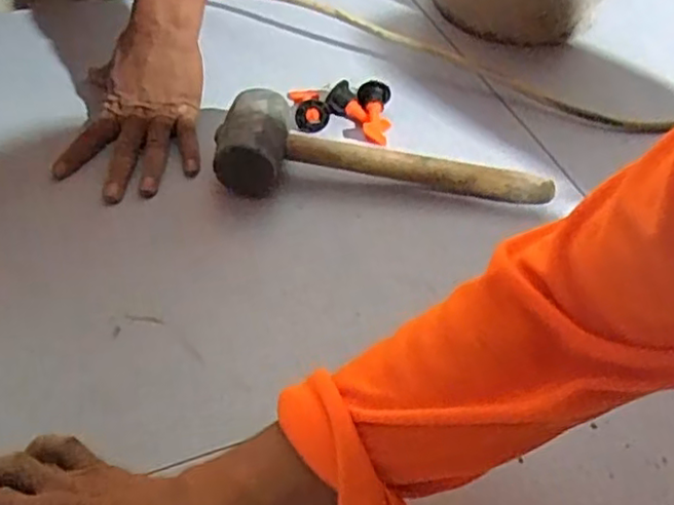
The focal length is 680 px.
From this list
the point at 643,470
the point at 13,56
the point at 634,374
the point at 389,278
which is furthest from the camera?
the point at 13,56

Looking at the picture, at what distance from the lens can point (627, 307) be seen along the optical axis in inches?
12.02

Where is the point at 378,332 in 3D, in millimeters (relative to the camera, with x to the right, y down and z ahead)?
(32, 61, 526)

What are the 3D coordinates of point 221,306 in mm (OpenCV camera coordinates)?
(-92, 43, 539)

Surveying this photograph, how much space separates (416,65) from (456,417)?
0.537 m

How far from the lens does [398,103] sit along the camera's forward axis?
0.694 metres

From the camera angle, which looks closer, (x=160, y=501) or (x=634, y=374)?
(x=634, y=374)

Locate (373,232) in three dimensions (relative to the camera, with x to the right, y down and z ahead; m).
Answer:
(0.032, -0.017, 0.597)

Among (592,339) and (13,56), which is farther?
(13,56)

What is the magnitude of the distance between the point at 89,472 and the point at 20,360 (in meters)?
0.126

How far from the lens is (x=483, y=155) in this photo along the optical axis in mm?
677

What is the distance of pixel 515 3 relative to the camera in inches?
29.63

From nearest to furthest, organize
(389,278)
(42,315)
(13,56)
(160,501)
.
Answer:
1. (160,501)
2. (42,315)
3. (389,278)
4. (13,56)

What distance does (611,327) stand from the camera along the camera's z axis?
1.035ft

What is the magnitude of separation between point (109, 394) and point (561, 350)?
0.314 meters

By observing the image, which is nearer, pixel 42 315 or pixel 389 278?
pixel 42 315

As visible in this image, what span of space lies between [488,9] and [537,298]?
0.533 m

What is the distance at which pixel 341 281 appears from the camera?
56.6 centimetres

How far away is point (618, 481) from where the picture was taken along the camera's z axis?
0.457 m

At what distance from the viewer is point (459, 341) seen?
336 mm

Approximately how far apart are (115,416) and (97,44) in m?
0.572

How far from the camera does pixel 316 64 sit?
2.566ft

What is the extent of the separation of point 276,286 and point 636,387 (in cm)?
30.4
